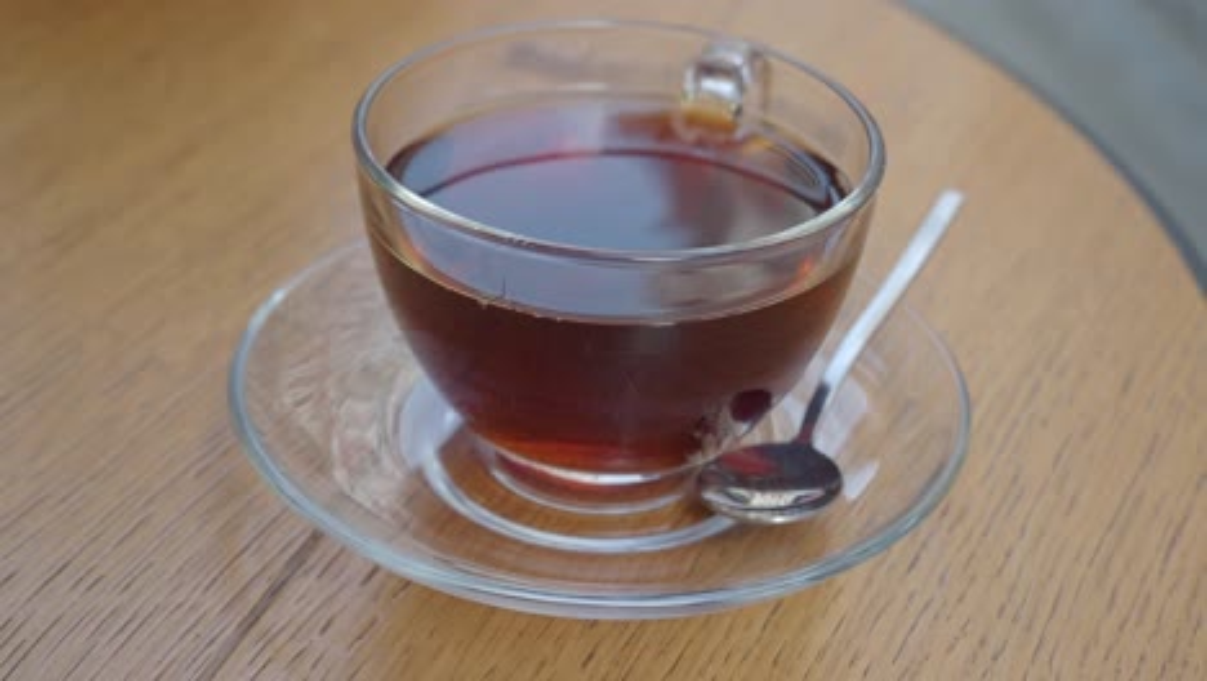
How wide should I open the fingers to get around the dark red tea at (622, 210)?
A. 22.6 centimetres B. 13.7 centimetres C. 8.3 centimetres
C
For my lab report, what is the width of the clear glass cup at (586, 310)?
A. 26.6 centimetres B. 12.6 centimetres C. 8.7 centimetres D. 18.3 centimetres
C
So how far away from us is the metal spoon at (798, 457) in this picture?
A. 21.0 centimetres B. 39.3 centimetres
B
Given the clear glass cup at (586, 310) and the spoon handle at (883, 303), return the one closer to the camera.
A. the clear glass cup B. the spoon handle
A
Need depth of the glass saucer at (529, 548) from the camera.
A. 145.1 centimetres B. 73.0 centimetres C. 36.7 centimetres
C
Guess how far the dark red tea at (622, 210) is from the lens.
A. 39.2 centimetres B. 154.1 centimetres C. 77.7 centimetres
A
